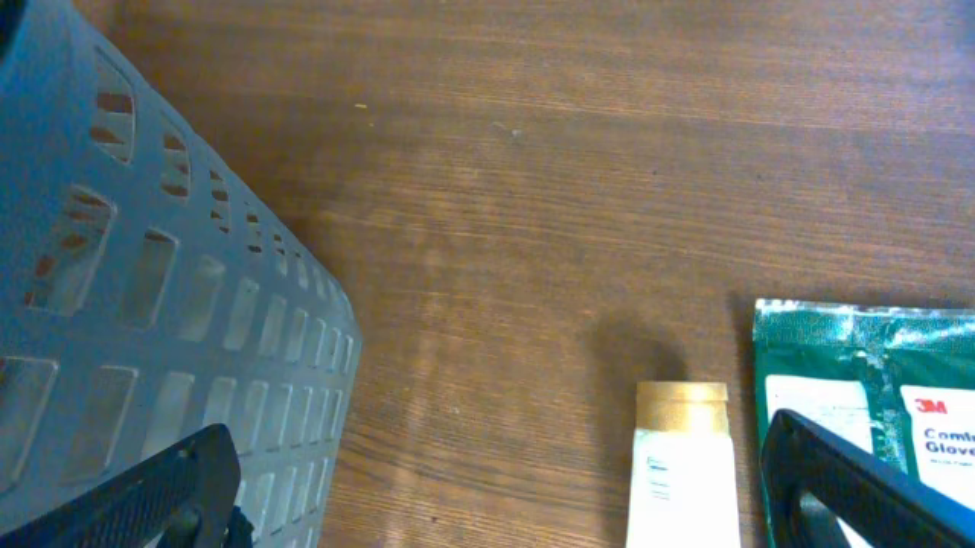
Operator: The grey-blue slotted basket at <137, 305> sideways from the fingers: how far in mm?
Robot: Left by 96 millimetres
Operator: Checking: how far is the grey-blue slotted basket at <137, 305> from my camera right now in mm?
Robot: 135 millimetres
